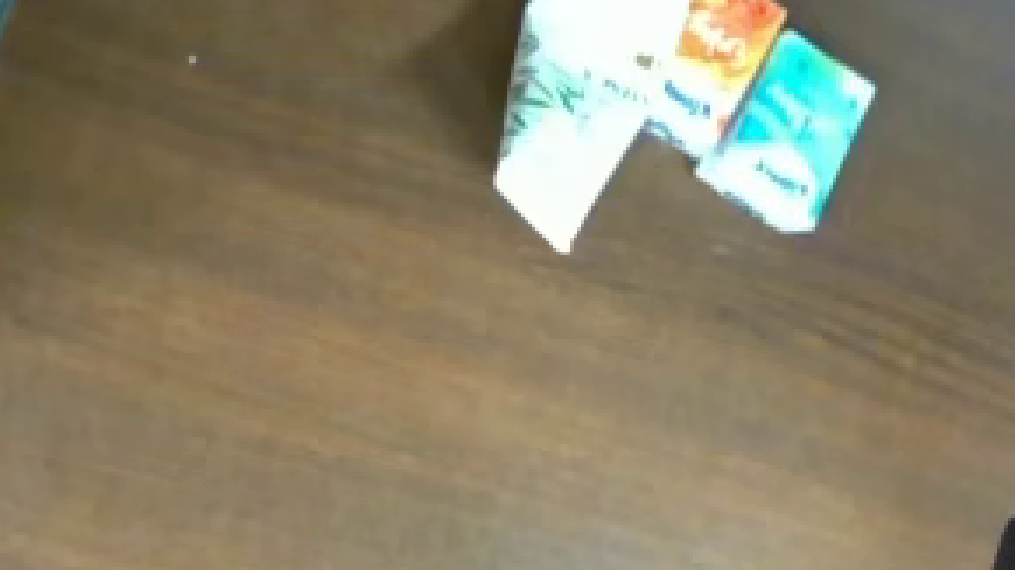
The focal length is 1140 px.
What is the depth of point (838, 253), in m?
0.52
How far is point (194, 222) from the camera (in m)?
0.46
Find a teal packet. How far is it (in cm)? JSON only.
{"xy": [775, 162], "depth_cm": 48.8}
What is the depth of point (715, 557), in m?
0.49
